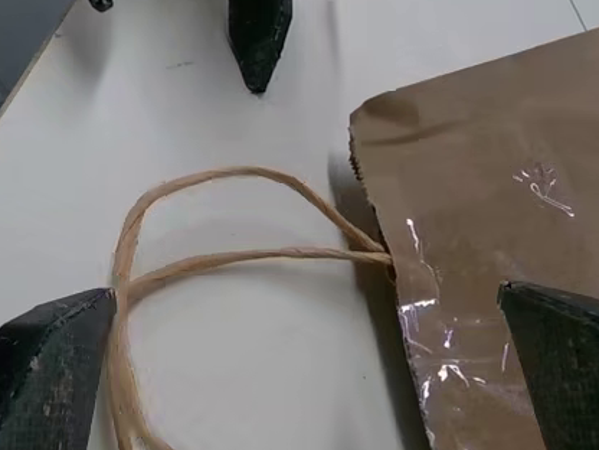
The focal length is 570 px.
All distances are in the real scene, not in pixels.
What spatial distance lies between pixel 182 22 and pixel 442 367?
165 millimetres

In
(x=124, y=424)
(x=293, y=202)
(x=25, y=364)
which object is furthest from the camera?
(x=293, y=202)

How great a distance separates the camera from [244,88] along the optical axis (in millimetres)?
227

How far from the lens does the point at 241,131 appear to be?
8.29 inches

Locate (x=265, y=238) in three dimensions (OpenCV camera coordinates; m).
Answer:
(-0.011, 0.005, 0.185)

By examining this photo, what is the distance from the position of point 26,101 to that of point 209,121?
0.207 ft

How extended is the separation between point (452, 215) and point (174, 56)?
117mm

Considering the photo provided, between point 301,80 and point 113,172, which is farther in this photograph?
point 301,80

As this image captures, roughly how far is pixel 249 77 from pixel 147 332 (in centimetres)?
12.2

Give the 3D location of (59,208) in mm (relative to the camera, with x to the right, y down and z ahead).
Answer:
(-65, -5, 150)

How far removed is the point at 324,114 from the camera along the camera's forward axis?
248 mm

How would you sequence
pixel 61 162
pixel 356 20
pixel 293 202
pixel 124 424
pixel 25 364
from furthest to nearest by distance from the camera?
pixel 356 20, pixel 293 202, pixel 61 162, pixel 124 424, pixel 25 364

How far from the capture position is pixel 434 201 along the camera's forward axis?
0.191 meters

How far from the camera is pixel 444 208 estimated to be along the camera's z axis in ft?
0.621

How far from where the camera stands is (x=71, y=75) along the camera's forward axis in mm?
180

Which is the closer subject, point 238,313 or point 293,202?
point 238,313

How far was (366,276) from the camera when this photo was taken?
20.1cm

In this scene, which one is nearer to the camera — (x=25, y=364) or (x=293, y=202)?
(x=25, y=364)

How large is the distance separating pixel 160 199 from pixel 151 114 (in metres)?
0.036

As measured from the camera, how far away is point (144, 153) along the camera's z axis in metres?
0.178

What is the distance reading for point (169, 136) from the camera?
7.41 inches

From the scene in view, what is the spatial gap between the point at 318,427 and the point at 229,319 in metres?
0.038

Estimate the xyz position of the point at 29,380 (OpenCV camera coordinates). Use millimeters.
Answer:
(-32, 18, 64)
